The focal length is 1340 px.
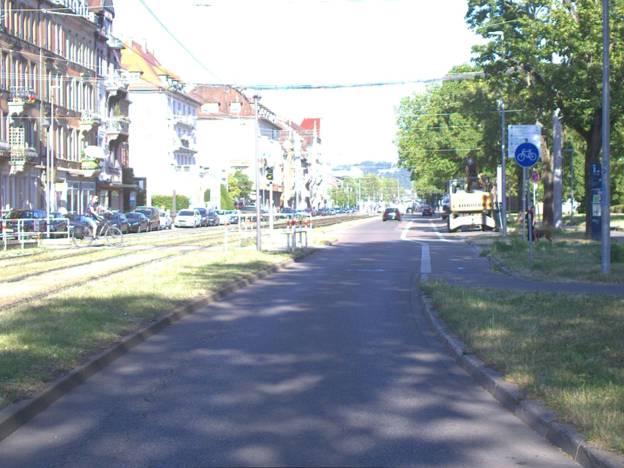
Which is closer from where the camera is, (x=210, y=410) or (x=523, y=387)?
(x=210, y=410)

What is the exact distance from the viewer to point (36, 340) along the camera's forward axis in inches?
511

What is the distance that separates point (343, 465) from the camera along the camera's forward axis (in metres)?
8.21

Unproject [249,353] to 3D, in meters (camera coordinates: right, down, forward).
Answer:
(-0.67, 1.27, 14.30)

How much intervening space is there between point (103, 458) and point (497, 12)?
6239cm

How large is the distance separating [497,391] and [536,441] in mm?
2524

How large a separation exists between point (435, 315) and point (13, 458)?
1158 centimetres

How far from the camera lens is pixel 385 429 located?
9.65m

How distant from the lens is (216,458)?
8.52 meters

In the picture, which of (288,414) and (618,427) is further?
(288,414)

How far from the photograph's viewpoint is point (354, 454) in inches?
339

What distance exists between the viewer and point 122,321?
15551 mm

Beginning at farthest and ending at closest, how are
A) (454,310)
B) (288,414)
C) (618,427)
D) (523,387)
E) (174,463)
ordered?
(454,310) > (523,387) > (288,414) > (618,427) > (174,463)

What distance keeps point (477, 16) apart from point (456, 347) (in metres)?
56.8

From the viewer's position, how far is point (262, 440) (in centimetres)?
899

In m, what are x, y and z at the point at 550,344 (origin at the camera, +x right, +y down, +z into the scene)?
(2.41, 1.10, 13.52)

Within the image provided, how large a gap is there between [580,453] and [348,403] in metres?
2.57

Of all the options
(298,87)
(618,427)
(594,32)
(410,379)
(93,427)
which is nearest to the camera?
(618,427)

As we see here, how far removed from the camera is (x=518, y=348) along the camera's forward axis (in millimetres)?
13086

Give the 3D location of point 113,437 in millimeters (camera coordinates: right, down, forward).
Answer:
(-1355, 1383, 9106)

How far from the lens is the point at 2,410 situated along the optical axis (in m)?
9.23

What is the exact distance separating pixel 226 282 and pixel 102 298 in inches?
203

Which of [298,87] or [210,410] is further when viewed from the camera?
[298,87]
